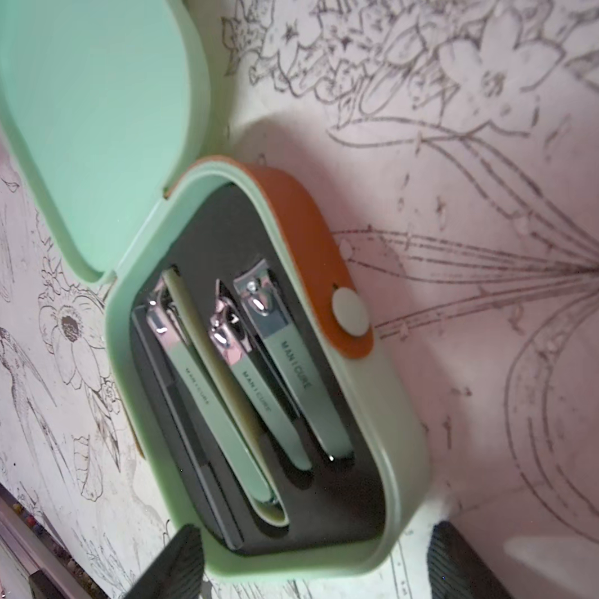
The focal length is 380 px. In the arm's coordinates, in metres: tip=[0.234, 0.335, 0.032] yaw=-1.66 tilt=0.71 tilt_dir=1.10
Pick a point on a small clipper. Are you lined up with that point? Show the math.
Small clipper: pixel (262, 303)
Going straight down, the gripper lands at: (340, 524)
Error right in the image ≈ -0.025 m
Error up in the image ≈ 0.054 m
Image right, in the arm's axes = (cos(yaw), sin(yaw)) = (cos(-1.66), sin(-1.66)) = (-0.089, -0.996)
Image up, in the arm's axes = (-sin(yaw), cos(yaw)) = (0.996, -0.089)
Move = error right × image right + error up × image up = -0.025 × (-0.089, -0.996) + 0.054 × (0.996, -0.089) = (0.056, 0.020) m
Target = tip + move = (0.234, 0.335) + (0.056, 0.020) = (0.290, 0.355) m
Distance to move = √(0.056² + 0.020²) = 0.059 m
Lined up (within 0.02 m)? 0.059 ≥ 0.02, so no
